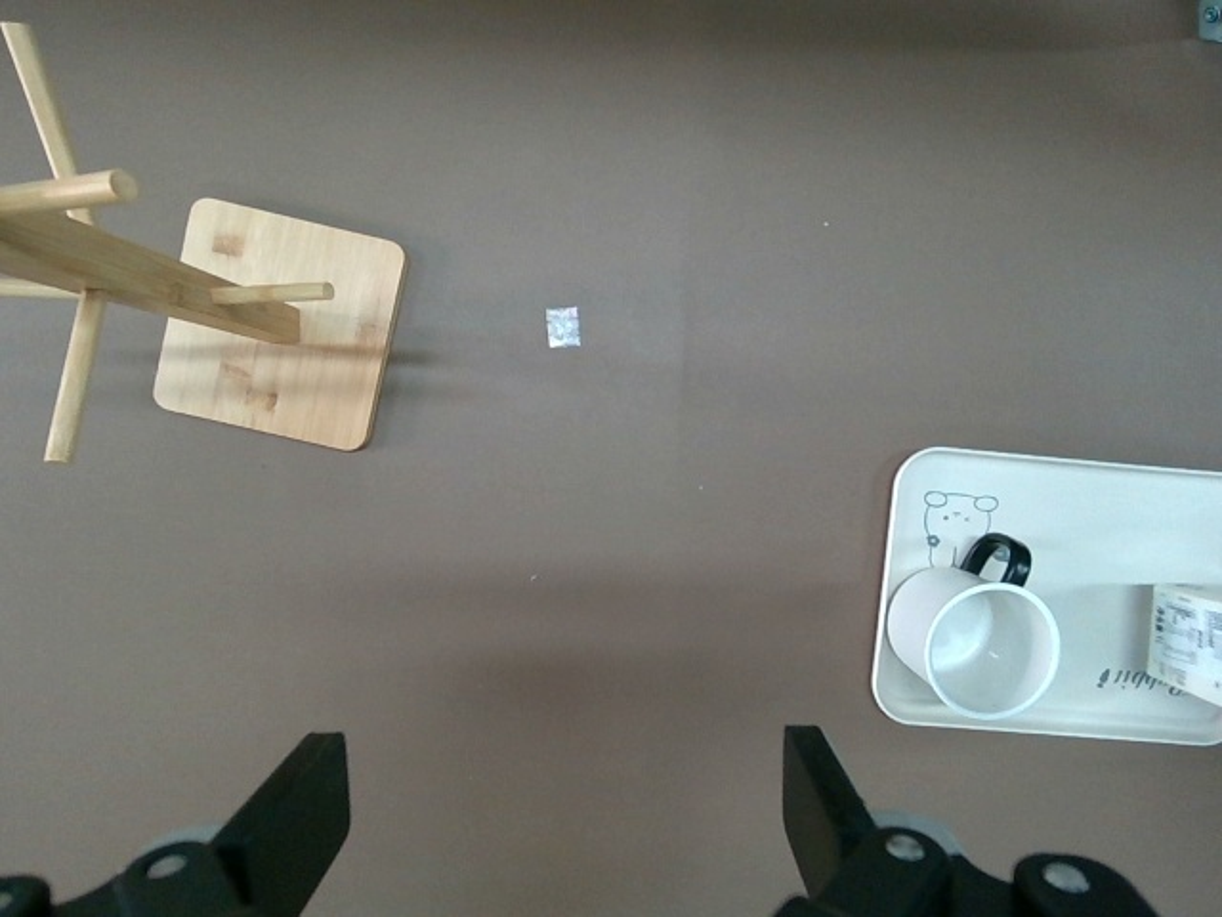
Which side edge, right or left, would the tray seen at <1110, 530> leave the frame through if it took the longest horizontal path out?
Answer: left
Treated as a south-up map, would the cup seen at <982, 639> lie to the south of the small pale scrap seen at <562, 319>?
Answer: no
If the image were flipped top to bottom before planning, on which side, left or right, would the tray seen at <1110, 530> appear?
Answer: right
If something struck the cup seen at <982, 639> on its right as seen in the photo, would the cup seen at <982, 639> move toward the middle or the edge of the frame?
Answer: the middle
Panning a tight window horizontally from the cup seen at <982, 639> toward the small pale scrap seen at <562, 319>: is that a pan to the left or right?
Answer: left
